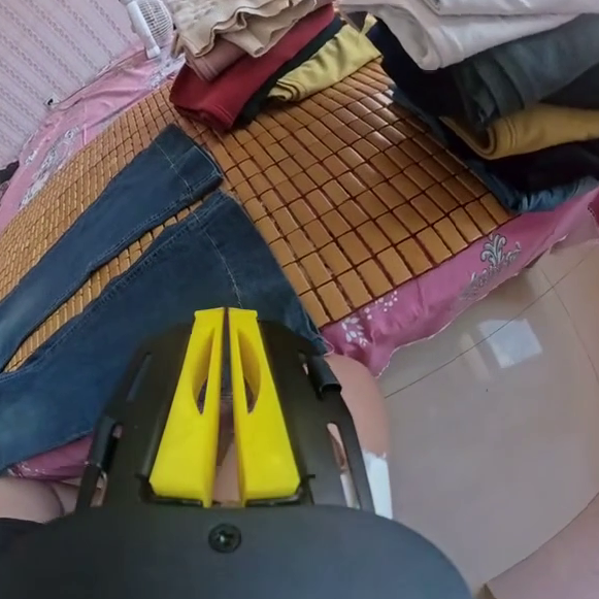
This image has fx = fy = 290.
**Is there a bamboo mat in this image? Answer yes or no.**
yes

